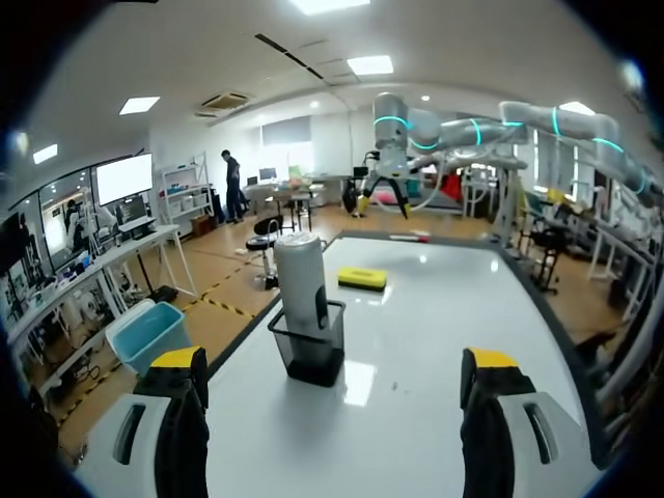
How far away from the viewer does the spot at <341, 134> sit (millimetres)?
4273
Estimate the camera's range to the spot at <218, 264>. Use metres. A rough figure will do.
2.51
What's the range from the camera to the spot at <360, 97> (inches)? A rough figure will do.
139
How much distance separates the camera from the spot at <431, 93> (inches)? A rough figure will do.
118
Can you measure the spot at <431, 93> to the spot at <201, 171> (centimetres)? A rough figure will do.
502
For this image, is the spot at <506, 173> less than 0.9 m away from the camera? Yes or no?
no
